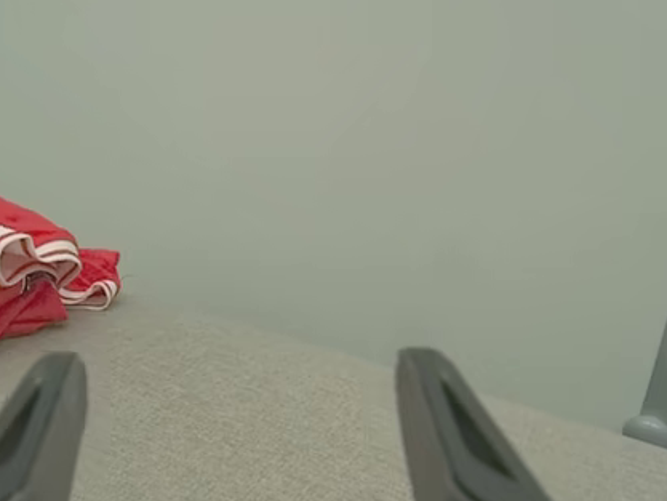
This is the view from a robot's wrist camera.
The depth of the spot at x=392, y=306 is 74.7 centimetres.
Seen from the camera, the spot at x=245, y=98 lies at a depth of 74.1 centimetres.
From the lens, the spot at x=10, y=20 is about 81.1 centimetres away.
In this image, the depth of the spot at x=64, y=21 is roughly 78.8 centimetres.
